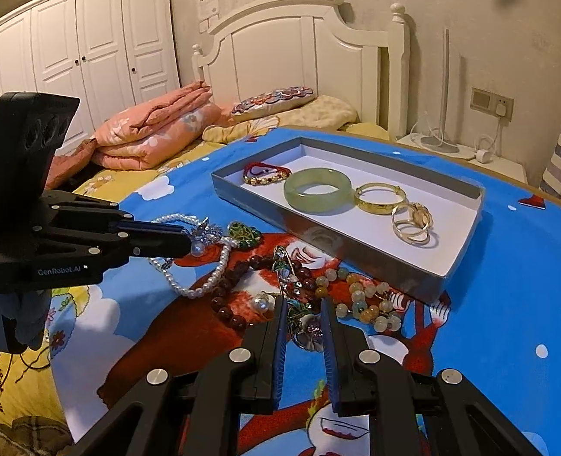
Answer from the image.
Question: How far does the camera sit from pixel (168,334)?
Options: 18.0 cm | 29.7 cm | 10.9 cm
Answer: 18.0 cm

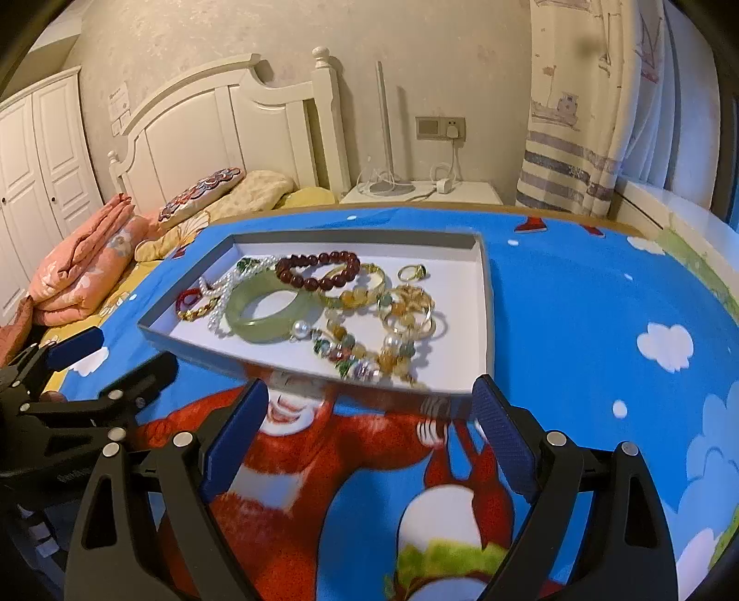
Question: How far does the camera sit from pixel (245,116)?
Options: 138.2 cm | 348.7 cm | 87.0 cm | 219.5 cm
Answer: 87.0 cm

